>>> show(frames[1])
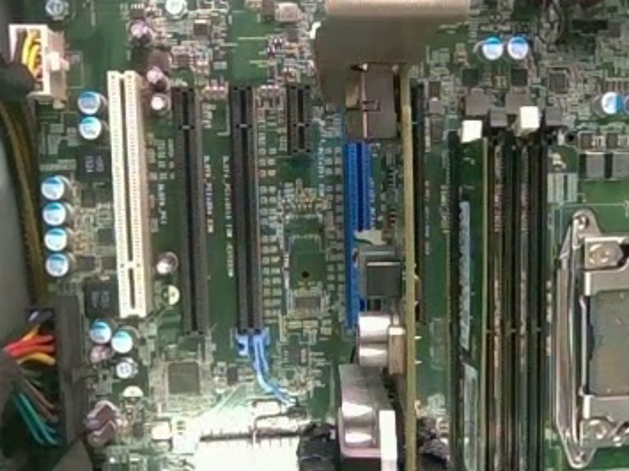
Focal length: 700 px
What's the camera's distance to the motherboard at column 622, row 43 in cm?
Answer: 26.1 centimetres
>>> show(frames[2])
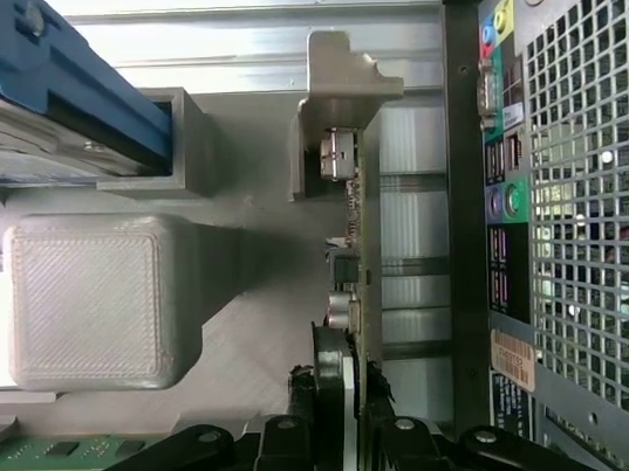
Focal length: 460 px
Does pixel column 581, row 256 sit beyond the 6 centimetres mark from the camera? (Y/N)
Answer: Y
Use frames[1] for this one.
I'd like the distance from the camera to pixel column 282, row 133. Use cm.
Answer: 25.8 centimetres
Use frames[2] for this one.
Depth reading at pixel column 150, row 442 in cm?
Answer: 20.1 centimetres
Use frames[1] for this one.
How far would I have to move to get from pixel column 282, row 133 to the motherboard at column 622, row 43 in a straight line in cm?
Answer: 13.4 centimetres
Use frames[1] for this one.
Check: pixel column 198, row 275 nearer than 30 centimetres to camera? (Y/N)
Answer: Y
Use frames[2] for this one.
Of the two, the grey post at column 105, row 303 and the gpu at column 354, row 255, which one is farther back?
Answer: the gpu
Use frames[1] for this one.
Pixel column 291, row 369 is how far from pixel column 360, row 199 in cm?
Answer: 7.0 centimetres
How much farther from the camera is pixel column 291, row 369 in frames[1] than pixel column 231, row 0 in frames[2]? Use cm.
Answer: 4.7 centimetres
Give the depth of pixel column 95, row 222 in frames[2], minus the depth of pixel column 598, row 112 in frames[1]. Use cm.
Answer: -18.8 centimetres
